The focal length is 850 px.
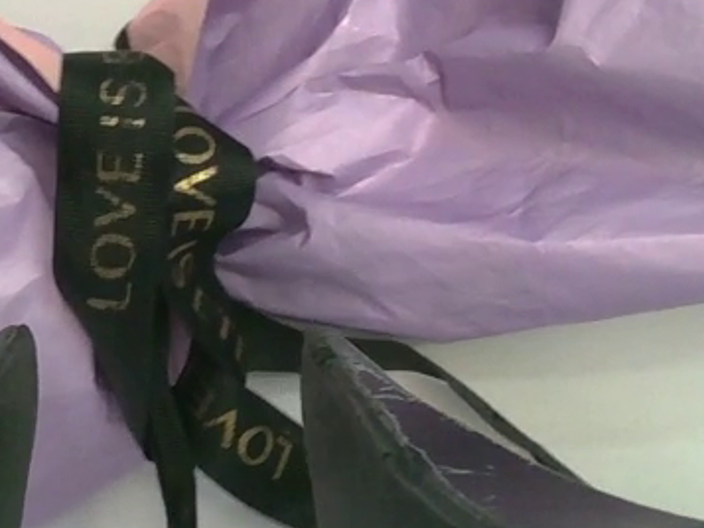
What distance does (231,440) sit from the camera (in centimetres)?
20.3

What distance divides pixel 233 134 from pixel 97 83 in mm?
41

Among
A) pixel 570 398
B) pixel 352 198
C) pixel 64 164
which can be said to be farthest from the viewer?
pixel 570 398

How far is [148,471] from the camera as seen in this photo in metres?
0.26

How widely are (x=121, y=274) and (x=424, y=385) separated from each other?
0.311 ft

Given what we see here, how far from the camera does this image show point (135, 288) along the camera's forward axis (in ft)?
0.59

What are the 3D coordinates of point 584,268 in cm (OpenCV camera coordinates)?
(4.5, 0.1, 18.4)

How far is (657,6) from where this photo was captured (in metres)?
0.18

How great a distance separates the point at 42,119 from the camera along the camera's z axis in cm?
19.8

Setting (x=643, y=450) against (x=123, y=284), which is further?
(x=643, y=450)

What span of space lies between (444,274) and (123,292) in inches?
2.74

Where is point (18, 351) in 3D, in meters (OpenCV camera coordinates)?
(-0.053, 0.014, 0.128)

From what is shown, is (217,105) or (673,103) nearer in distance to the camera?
(673,103)

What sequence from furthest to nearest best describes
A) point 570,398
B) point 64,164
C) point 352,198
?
1. point 570,398
2. point 352,198
3. point 64,164

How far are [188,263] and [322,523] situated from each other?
76 millimetres

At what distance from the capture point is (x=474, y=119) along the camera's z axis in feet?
0.68

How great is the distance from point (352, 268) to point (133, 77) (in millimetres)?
64

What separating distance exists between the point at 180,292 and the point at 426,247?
55 mm

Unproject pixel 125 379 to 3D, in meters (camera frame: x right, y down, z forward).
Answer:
(-0.051, 0.026, 0.186)

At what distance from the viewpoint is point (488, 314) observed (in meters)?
0.20

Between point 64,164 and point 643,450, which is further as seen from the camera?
point 643,450

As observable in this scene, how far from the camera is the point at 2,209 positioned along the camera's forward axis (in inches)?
7.51

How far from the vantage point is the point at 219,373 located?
204mm
